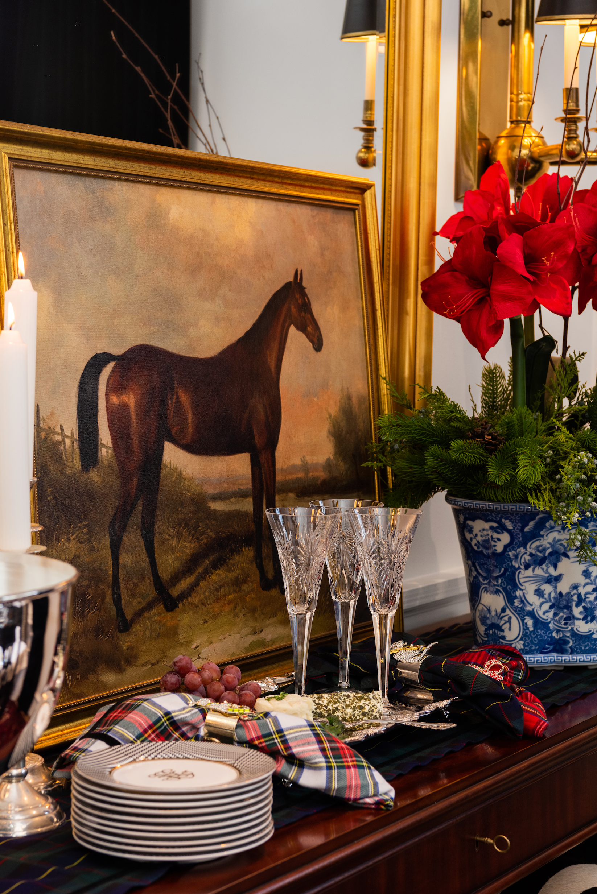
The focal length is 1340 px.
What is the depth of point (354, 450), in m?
1.860
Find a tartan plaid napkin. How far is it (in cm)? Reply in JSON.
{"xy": [256, 732], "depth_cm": 132.7}
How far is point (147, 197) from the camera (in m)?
1.578
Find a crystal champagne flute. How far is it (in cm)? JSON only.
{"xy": [384, 571], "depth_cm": 153.3}
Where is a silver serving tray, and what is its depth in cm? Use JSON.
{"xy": [395, 720], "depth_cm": 149.0}
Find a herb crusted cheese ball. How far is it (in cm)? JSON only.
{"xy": [348, 705], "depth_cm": 146.5}
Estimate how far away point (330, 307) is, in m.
1.826
